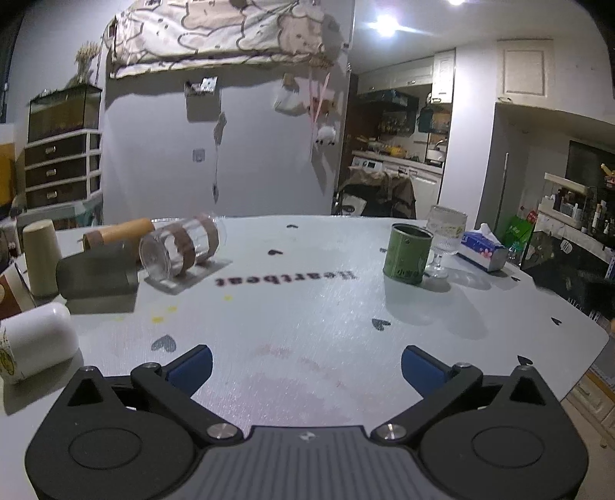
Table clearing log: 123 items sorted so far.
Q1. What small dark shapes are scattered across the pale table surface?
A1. Hearts

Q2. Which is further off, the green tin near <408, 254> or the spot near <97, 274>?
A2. The green tin, I'd say.

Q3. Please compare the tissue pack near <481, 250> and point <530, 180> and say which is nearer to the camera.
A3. It's the tissue pack near <481, 250>.

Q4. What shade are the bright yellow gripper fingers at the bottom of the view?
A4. Black

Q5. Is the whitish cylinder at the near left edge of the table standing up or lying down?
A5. It is lying on its side.

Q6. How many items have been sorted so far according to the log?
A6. The log says 123 items have been sorted so far.

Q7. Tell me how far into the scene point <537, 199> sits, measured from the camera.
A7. It's roughly 159.1 cm from the lens.

